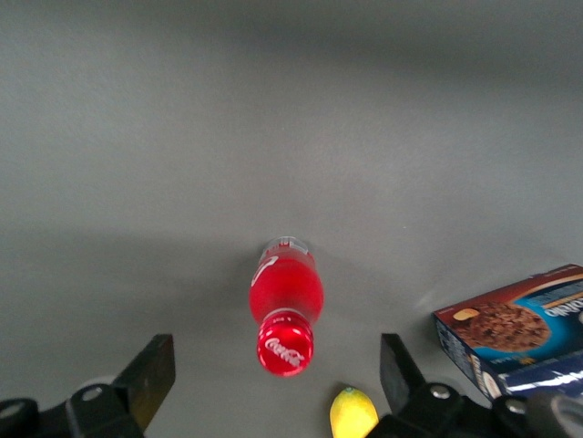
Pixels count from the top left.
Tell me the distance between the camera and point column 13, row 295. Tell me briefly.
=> About 34.3 centimeters.
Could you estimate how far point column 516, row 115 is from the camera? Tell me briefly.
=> Approximately 34.2 centimeters.
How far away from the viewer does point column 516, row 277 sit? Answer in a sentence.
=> Point column 516, row 277 sits about 36.0 centimeters away.
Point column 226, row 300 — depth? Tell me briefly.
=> 35.1 centimeters or so.
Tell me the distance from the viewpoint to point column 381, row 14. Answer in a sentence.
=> It's about 32.7 centimeters away.
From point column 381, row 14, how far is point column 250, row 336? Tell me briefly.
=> Roughly 33.7 centimeters.
